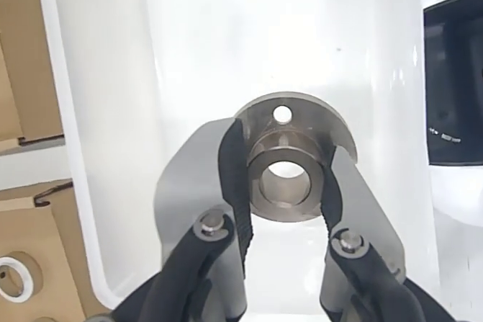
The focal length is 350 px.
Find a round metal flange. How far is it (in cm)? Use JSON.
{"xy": [293, 132], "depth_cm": 13.9}
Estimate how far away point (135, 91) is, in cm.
28.7
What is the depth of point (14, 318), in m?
0.356
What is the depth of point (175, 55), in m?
0.275
